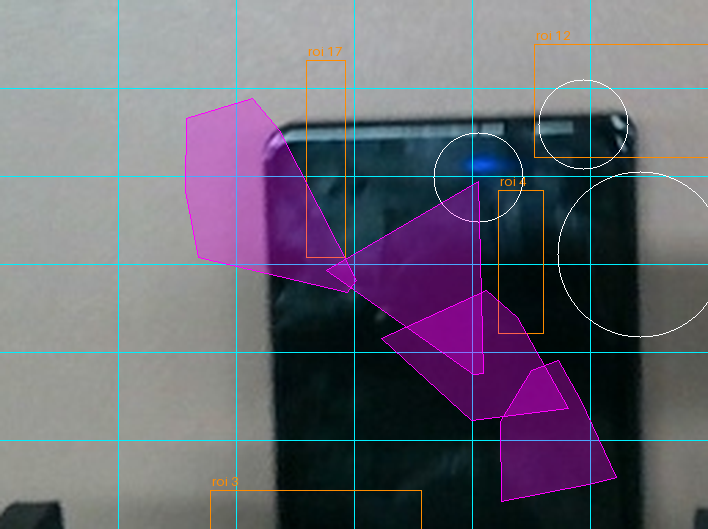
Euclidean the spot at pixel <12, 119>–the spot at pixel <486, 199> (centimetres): 9.6
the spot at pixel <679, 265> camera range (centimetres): 20.5
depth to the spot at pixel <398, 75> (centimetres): 20.6
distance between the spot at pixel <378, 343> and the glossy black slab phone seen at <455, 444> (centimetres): 2.4
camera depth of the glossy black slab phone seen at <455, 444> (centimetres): 20.3
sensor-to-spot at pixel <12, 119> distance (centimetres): 21.7
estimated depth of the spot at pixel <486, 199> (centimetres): 19.5
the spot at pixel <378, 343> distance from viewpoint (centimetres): 20.2
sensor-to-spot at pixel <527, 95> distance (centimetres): 20.3
